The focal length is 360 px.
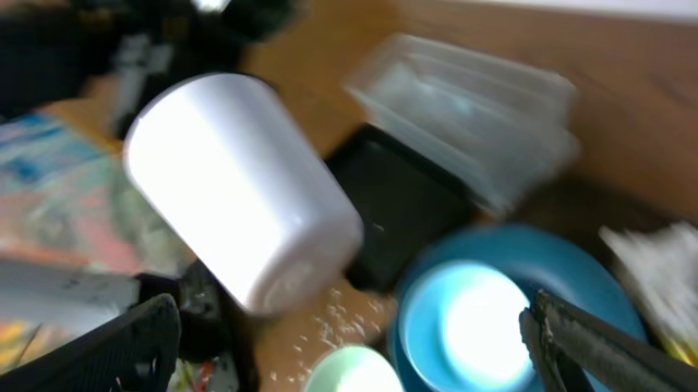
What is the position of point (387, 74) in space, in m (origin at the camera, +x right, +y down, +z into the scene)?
(0.071, -0.202, 0.594)

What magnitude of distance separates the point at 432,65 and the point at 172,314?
1.852 feet

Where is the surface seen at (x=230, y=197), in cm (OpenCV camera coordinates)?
(-4.6, 0.1, 14.0)

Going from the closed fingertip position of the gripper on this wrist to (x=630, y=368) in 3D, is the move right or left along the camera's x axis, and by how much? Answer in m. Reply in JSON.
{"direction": "right", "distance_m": 0.050}

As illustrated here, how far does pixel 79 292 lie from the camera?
392 mm

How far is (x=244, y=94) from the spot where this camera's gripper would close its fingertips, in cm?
11.0

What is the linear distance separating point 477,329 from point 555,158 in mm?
224

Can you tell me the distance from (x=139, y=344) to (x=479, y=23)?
74.9 cm

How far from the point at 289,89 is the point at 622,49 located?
2.324 feet

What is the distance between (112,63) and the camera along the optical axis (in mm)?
243

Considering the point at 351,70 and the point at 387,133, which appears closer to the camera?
the point at 387,133

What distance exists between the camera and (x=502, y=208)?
1.361ft

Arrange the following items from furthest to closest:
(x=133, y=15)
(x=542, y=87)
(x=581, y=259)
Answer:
1. (x=542, y=87)
2. (x=581, y=259)
3. (x=133, y=15)

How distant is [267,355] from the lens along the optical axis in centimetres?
48.1

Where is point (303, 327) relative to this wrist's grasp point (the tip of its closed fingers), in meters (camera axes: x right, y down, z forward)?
(-0.056, 0.144, 0.381)

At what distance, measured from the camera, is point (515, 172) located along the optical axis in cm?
43.3

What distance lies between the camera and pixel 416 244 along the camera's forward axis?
1.488ft

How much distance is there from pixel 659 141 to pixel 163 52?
0.466 metres

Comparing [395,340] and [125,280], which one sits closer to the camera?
[395,340]

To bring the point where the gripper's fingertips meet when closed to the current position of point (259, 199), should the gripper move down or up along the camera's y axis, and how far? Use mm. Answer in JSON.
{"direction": "up", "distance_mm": 33}

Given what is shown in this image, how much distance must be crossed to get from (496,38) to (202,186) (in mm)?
626

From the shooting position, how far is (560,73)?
1.617 ft

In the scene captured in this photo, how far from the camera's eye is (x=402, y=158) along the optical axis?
0.549 m

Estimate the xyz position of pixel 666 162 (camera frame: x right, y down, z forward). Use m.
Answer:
(0.325, -0.032, 0.354)

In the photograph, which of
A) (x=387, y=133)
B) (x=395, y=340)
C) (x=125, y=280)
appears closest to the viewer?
(x=395, y=340)

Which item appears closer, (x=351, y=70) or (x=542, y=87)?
(x=542, y=87)

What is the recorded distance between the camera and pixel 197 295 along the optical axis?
1.934 ft
